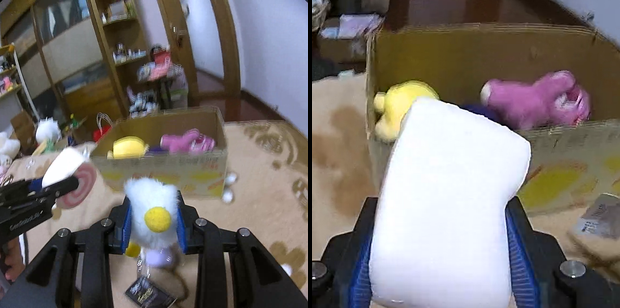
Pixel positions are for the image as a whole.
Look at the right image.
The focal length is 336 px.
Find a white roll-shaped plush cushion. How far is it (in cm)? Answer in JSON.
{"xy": [447, 211], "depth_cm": 9.8}
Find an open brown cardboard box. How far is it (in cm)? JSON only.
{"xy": [599, 146], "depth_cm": 23.2}
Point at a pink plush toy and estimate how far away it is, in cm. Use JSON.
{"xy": [537, 105], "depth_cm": 31.6}
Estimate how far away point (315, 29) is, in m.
1.144
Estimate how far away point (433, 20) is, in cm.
161.5
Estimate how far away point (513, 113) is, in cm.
31.8
